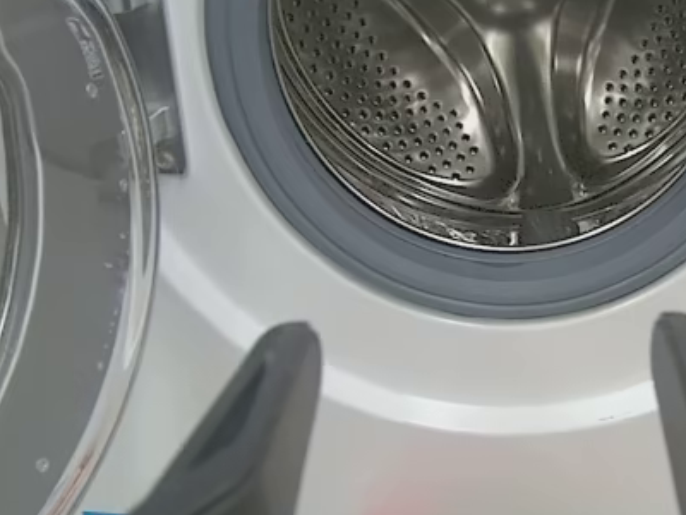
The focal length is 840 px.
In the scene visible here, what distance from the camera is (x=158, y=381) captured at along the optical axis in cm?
57.0

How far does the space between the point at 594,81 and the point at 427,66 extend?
0.166 metres

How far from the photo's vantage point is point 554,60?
79.2cm

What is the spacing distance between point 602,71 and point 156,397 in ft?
1.634

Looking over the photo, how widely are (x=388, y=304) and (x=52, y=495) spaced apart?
0.834 ft

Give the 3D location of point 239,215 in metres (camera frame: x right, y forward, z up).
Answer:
(-0.059, 0.531, 0.024)

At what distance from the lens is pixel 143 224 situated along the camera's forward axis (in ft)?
1.150

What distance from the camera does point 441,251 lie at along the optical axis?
54.4 cm

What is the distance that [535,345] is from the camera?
535 millimetres

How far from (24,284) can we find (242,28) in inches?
7.10

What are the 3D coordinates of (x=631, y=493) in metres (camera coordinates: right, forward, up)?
(0.200, 0.551, -0.166)

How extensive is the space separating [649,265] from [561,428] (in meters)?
0.127

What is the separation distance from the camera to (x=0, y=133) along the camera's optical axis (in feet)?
1.216

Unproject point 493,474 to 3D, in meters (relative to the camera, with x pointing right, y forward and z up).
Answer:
(0.105, 0.564, -0.151)

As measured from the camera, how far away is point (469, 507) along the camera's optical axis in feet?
1.904

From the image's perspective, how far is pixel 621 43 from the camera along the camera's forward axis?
754mm

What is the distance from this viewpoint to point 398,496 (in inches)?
23.08
